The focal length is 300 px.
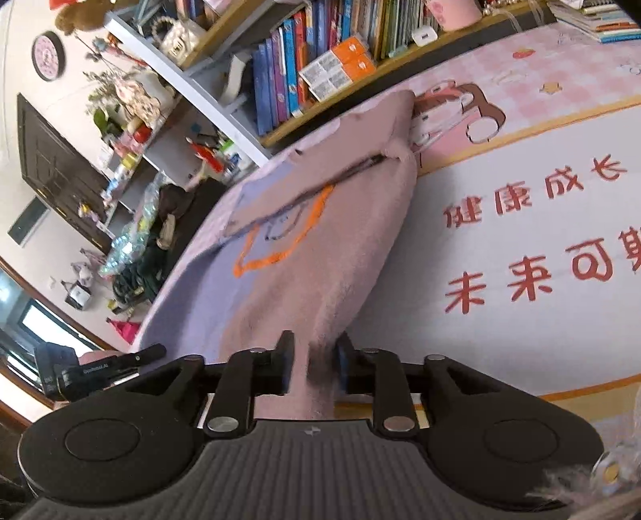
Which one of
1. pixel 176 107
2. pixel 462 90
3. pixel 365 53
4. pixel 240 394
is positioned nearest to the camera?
pixel 240 394

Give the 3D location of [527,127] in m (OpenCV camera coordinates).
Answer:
(0.177, -0.114, 0.177)

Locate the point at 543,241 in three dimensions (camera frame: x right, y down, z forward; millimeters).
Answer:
(125, -14, 125)

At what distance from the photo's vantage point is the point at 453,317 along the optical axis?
0.467 ft

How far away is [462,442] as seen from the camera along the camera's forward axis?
47 millimetres

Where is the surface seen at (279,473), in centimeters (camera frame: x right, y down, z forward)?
(-0.6, 3.7, 4.4)

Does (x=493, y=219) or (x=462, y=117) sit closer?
(x=493, y=219)

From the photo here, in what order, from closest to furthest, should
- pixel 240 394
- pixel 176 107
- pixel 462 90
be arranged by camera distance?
pixel 240 394 < pixel 462 90 < pixel 176 107

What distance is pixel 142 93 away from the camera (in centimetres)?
57.8

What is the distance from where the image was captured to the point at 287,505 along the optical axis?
3.7cm

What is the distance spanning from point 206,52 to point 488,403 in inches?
31.16

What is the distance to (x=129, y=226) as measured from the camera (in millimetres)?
858

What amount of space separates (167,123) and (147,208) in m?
0.338

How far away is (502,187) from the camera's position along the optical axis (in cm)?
16.6

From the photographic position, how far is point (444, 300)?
153 mm

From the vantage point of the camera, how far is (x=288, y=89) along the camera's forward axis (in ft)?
1.988

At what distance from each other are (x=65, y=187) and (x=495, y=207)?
255.2cm

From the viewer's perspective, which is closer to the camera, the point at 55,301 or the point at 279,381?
the point at 279,381

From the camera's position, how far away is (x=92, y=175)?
4.701 ft

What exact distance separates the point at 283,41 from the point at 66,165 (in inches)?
72.19

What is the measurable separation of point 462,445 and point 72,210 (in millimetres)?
2786

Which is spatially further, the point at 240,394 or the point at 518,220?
the point at 518,220

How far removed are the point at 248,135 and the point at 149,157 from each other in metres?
0.470
